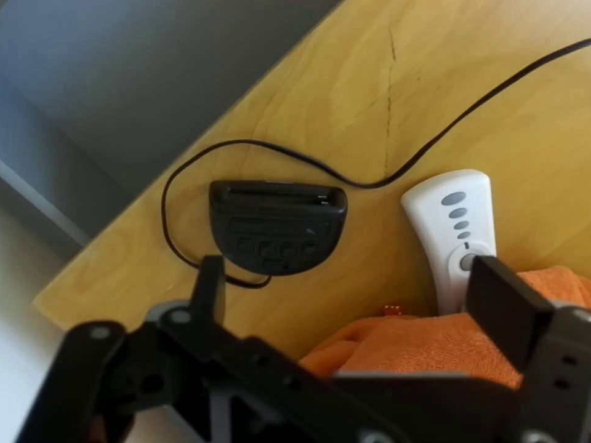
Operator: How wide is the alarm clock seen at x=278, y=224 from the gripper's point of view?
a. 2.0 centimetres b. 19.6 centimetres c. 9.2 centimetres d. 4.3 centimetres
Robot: c
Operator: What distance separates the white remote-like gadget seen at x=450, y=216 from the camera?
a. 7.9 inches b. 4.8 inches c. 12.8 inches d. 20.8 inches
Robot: c
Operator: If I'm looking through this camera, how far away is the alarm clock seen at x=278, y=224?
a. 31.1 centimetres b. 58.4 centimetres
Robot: a
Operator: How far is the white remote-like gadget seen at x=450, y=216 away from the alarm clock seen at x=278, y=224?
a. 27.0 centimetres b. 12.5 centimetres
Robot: b
